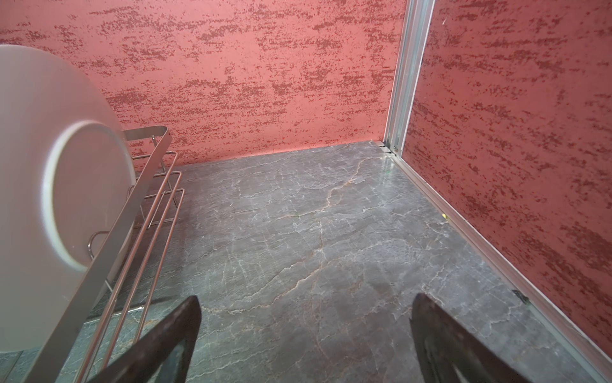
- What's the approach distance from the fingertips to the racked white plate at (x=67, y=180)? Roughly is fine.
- 7 cm
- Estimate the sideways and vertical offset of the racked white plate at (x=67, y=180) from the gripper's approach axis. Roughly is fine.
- left: 15 cm / up: 3 cm
